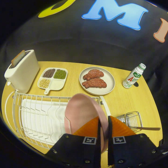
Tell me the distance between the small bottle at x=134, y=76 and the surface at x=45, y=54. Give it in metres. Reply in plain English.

The real-world distance between the small bottle at x=134, y=76 and the surface at x=45, y=54 is approximately 0.612 m.

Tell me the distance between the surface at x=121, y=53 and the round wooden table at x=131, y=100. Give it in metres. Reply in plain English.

The real-world distance between the surface at x=121, y=53 and the round wooden table at x=131, y=100 is approximately 0.355 m.

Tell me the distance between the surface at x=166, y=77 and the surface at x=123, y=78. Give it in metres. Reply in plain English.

The real-world distance between the surface at x=166, y=77 and the surface at x=123, y=78 is approximately 0.518 m.

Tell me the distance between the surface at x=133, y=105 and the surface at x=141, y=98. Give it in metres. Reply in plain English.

The real-world distance between the surface at x=133, y=105 and the surface at x=141, y=98 is approximately 0.099 m.

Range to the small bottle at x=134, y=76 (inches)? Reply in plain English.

Seen from the camera, the small bottle at x=134, y=76 lies at a depth of 12.9 in.

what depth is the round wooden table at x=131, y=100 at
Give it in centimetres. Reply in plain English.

The range from the camera to the round wooden table at x=131, y=100 is 35.7 cm.

